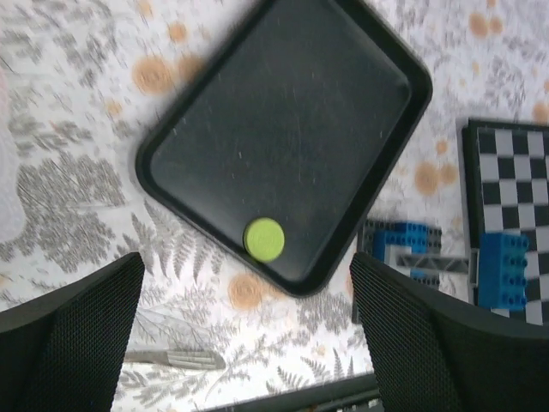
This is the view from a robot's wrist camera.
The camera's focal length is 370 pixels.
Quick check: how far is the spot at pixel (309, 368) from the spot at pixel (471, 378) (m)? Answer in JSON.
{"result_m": 0.375}
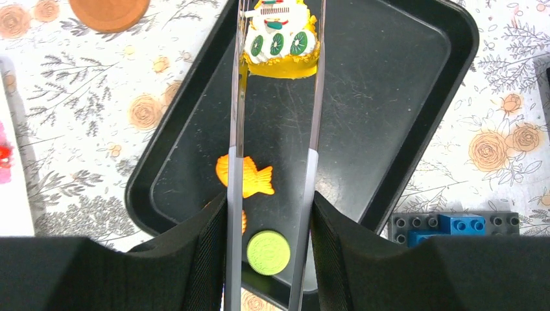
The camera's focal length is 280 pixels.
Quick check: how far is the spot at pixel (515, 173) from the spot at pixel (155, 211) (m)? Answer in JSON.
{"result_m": 0.379}
